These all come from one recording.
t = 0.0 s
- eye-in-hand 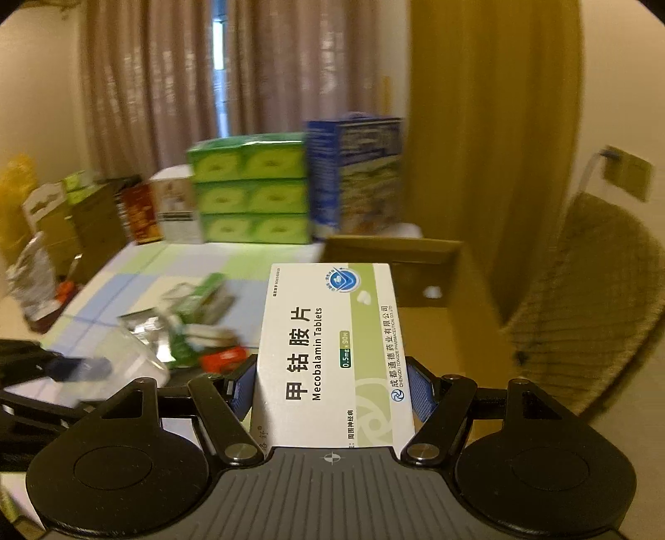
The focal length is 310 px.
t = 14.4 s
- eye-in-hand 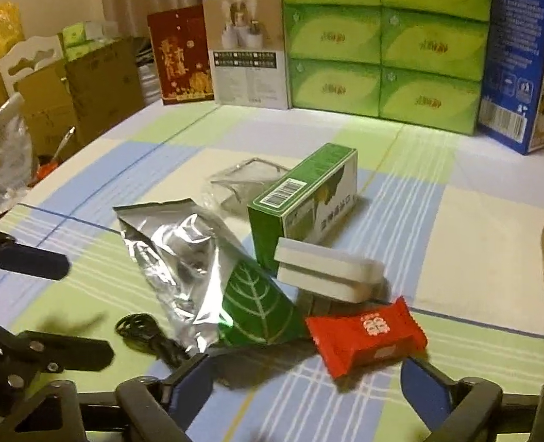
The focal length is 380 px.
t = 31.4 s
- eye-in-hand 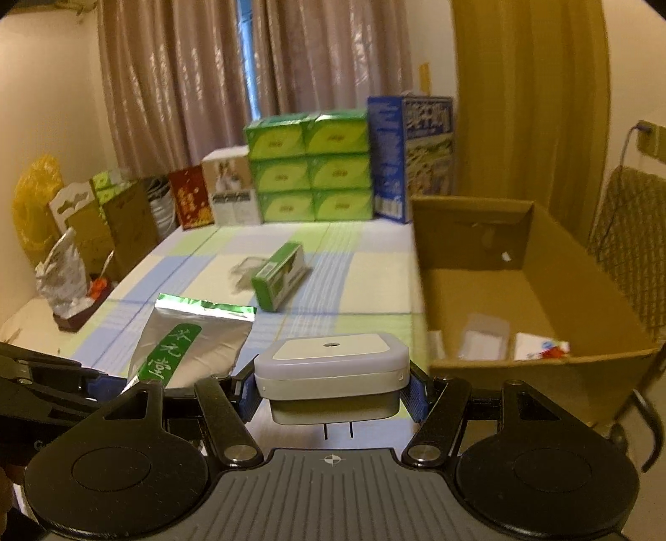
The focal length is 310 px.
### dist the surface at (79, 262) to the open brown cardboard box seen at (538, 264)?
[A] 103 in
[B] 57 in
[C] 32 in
[B]

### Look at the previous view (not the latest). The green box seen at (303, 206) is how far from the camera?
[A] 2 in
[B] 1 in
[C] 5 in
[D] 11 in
[D]

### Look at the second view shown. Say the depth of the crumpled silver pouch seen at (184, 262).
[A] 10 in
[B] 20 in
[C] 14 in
[A]

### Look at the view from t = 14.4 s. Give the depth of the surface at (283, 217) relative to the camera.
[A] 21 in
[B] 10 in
[B]

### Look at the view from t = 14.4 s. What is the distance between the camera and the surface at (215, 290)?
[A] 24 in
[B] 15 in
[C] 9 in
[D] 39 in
[C]

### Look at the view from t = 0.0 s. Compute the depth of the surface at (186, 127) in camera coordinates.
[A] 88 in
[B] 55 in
[B]

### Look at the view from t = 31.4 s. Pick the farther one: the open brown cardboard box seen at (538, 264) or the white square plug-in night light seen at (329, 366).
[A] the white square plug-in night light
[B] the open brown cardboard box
[B]

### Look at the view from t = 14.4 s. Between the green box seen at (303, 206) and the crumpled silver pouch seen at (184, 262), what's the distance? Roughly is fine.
4 in.

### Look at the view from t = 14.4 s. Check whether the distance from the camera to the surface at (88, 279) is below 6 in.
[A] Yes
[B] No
[B]

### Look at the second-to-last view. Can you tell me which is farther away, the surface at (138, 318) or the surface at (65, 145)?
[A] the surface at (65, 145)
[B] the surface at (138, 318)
[A]

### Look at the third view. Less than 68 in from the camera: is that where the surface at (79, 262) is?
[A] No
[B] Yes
[B]

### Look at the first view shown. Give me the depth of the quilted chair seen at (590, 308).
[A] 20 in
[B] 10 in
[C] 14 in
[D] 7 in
[A]

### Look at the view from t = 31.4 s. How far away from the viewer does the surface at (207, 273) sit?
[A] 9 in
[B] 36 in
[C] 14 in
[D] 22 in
[D]

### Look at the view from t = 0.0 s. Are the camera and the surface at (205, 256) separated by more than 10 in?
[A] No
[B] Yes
[B]

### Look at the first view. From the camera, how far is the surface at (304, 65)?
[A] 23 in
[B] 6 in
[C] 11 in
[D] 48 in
[D]

